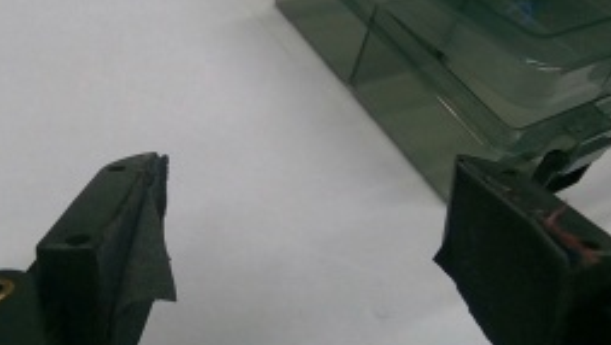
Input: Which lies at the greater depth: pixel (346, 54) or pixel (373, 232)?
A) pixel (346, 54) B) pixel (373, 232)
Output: A
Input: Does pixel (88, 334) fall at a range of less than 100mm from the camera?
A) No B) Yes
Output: B
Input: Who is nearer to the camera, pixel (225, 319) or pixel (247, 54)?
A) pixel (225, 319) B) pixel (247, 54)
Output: A
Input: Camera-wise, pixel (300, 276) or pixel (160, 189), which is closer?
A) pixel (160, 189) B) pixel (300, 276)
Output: A
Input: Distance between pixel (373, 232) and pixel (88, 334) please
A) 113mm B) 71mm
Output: A
